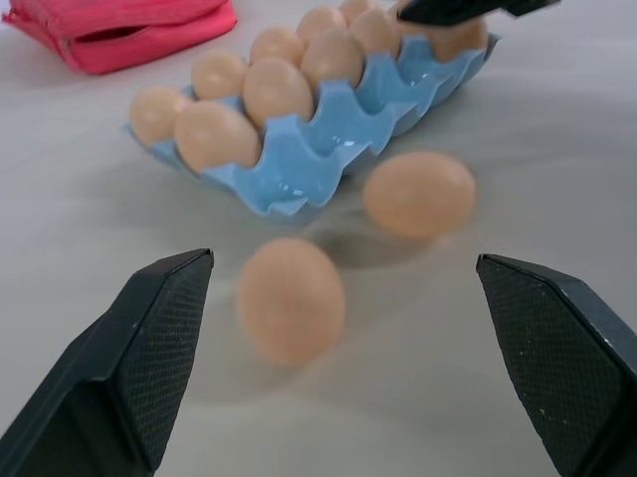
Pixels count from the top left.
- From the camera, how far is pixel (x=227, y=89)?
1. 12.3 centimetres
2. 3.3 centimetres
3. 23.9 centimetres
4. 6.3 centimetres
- 3.
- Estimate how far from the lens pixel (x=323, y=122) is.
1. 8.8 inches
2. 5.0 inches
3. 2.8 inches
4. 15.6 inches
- 1.
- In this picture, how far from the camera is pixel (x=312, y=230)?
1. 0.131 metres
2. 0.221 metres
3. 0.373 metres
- 2.
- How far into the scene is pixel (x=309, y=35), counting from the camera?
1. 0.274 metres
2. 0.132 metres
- 1.
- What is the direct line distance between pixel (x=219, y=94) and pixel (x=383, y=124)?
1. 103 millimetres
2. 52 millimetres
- 1.
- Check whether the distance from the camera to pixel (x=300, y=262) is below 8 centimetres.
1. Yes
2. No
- 2.
